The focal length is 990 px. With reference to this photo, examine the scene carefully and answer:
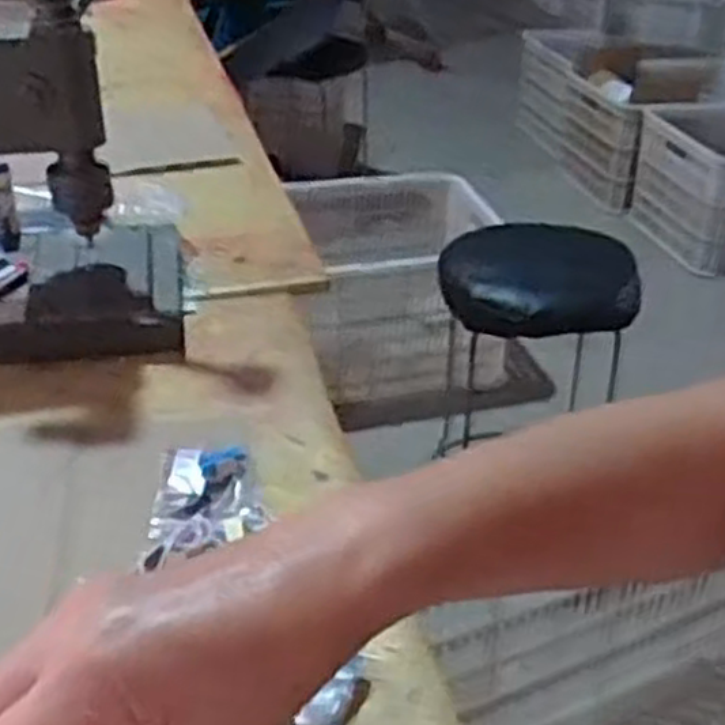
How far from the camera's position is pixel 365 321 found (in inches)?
76.15

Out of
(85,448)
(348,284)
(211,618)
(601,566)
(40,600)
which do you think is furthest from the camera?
(348,284)

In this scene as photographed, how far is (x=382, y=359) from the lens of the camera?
1.966 m

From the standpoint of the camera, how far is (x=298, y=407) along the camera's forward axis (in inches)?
27.41

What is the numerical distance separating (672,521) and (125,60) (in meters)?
1.162

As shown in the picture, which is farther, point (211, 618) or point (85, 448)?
point (85, 448)

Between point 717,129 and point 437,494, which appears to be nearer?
point 437,494

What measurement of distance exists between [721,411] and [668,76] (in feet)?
7.381

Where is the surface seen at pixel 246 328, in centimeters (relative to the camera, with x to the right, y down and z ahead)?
(-9.0, -2.7, 79.5)

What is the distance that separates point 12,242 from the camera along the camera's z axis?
85.7 cm

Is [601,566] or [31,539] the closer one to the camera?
[601,566]

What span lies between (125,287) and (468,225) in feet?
4.646

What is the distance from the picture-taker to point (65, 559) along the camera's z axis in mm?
571

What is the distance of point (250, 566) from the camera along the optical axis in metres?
0.318

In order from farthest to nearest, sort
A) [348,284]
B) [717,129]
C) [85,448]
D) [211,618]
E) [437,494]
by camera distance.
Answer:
[717,129], [348,284], [85,448], [437,494], [211,618]

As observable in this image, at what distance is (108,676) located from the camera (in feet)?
0.942

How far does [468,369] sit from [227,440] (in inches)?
53.94

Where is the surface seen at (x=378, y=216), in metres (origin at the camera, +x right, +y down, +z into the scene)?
(0.037, -0.307, 2.096)

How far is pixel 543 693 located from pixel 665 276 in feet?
4.740

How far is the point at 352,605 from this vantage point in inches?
12.32

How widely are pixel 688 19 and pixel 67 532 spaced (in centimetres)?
223.3

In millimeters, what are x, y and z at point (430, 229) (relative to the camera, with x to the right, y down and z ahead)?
(147, -284, 2108)

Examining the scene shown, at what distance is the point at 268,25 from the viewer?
2314 mm
